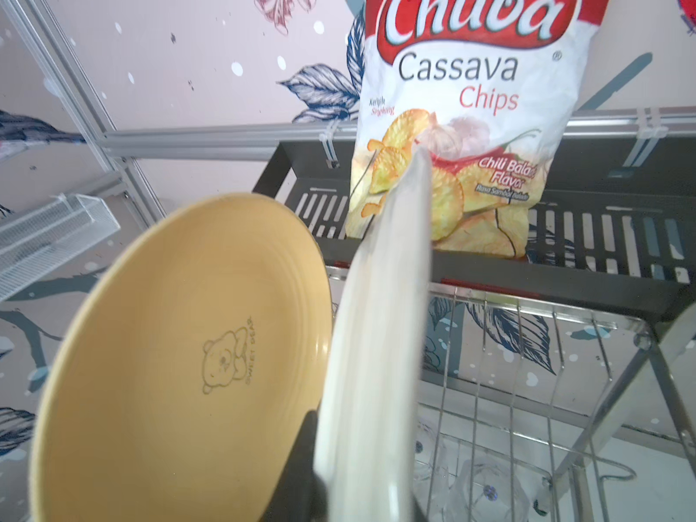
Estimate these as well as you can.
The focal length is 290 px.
1. If I'm looking through this camera, how far away is the point at (645, 369) in cm?
Depth: 20.6 cm.
2. Who's closer to the camera, the point at (293, 320) or the point at (326, 117)?
Pretty sure it's the point at (293, 320).
3. Which is at a greater distance from the camera, the point at (660, 448) or the point at (581, 194)?
The more distant is the point at (660, 448).
4. Depth reading at the point at (52, 102) in cm?
About 46.6 cm.
5. Could you estimate how far the point at (663, 223) is from the camera in cm?
Roughly 24.7 cm.
6. Distance of the point at (645, 369) relative to the point at (52, 102) in cm?
They're about 79.9 cm apart.
7. If I drew a straight line from the point at (663, 223) to the point at (326, 117), how long would it be in cm?
That's roughly 35.1 cm.
8. need distance the point at (581, 194) to the point at (660, 448)
(in cm)
approx 41.8 cm
